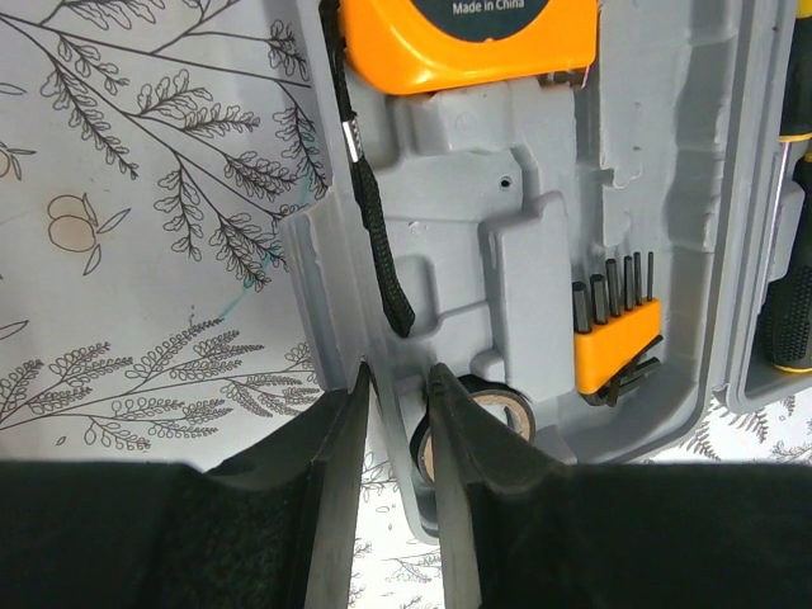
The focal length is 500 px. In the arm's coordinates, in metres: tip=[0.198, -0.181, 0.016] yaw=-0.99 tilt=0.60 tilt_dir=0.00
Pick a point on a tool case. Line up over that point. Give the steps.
Tool case: at (520, 183)
Spot straight below the gripper: (396, 372)
Error right in the image ≈ 0.034 m
Error up in the image ≈ 0.055 m
Image right, in the arm's axes = (cos(yaw), sin(yaw)) = (cos(-0.99), sin(-0.99)) = (0.549, -0.836)
Image up, in the arm's axes = (-sin(yaw), cos(yaw)) = (0.836, 0.549)
Move = error right × image right + error up × image up = 0.034 × (0.549, -0.836) + 0.055 × (0.836, 0.549) = (0.065, 0.002) m
Target = tip + move = (0.198, -0.181) + (0.065, 0.002) = (0.263, -0.179) m
Length of the move = √(0.065² + 0.002²) = 0.065 m
Lined up to begin with (within 0.02 m)? 0.065 ≥ 0.02, so no
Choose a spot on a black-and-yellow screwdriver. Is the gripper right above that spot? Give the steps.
Black-and-yellow screwdriver: at (784, 322)
Spot straight below the gripper: (396, 372)
Error right in the image ≈ 0.151 m
Error up in the image ≈ 0.000 m
Image right, in the arm's axes = (cos(yaw), sin(yaw)) = (cos(-0.99), sin(-0.99)) = (0.549, -0.836)
Image up, in the arm's axes = (-sin(yaw), cos(yaw)) = (0.836, 0.549)
Move = error right × image right + error up × image up = 0.151 × (0.549, -0.836) + 0.000 × (0.836, 0.549) = (0.083, -0.126) m
Target = tip + move = (0.198, -0.181) + (0.083, -0.126) = (0.281, -0.307) m
Length of the move = √(0.083² + (-0.126)²) = 0.151 m
Lined up (within 0.02 m)? 0.151 ≥ 0.02, so no
